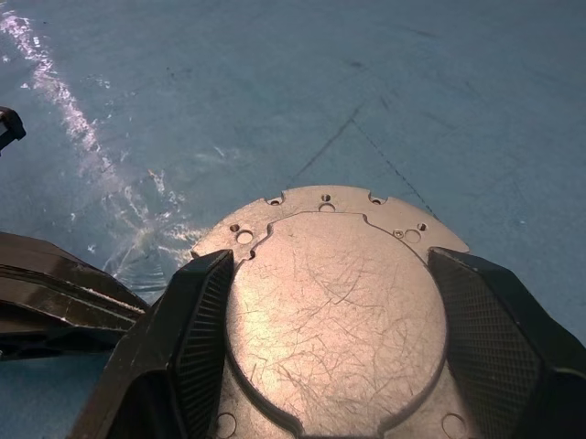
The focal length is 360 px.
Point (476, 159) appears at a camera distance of 19.1 cm.
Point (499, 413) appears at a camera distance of 7.0 cm.
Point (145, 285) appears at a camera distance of 15.0 cm.
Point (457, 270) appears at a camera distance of 8.9 cm.
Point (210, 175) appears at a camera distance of 18.5 cm.
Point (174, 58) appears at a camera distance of 24.8 cm.
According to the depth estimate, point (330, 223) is 10.8 cm from the camera.
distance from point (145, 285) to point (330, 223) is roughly 8.7 cm
